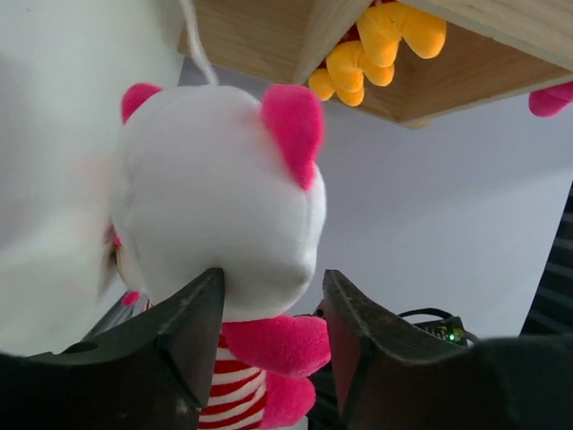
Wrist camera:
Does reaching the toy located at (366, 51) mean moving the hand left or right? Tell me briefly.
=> Hmm, right.
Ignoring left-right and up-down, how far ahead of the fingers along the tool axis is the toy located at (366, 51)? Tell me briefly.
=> Roughly 32.7cm ahead of the tips.
